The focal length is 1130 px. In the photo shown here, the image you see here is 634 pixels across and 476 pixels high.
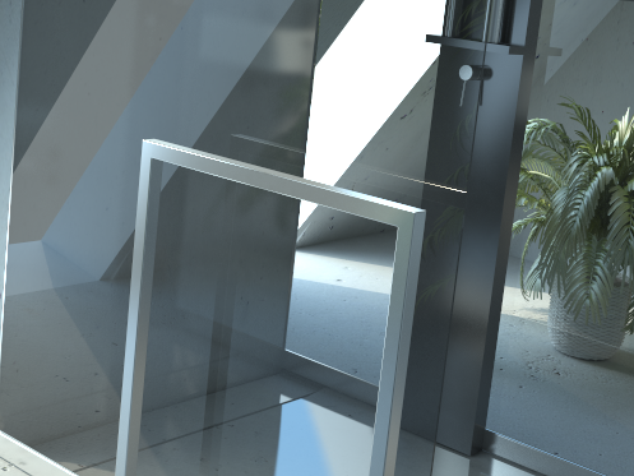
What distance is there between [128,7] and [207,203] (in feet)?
1.46

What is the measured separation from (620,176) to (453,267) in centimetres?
103

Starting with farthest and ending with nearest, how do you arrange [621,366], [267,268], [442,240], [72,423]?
[621,366] > [72,423] > [267,268] > [442,240]

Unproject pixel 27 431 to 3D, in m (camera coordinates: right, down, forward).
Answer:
(-0.66, 0.44, 2.65)

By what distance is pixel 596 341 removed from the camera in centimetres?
279

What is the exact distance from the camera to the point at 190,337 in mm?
2255

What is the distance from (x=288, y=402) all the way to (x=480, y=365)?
976mm

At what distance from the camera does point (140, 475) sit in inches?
94.5

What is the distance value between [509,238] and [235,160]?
1.03 m

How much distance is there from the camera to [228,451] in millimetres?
2217

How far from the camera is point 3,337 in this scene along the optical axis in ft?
8.81

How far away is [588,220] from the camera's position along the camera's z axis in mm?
2762

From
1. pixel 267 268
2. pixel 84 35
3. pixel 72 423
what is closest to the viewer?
pixel 267 268

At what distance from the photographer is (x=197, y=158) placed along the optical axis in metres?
2.00

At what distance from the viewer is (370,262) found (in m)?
1.94

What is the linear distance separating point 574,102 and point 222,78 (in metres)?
1.03

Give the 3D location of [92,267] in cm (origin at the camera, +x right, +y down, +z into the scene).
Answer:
(-48, 6, 244)

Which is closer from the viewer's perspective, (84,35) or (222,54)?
(222,54)

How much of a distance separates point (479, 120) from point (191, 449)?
44.6 inches

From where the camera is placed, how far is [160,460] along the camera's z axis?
2355mm

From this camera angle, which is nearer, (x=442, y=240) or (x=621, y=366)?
(x=442, y=240)

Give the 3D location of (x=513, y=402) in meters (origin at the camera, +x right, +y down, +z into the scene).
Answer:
(0.51, 0.43, 2.97)
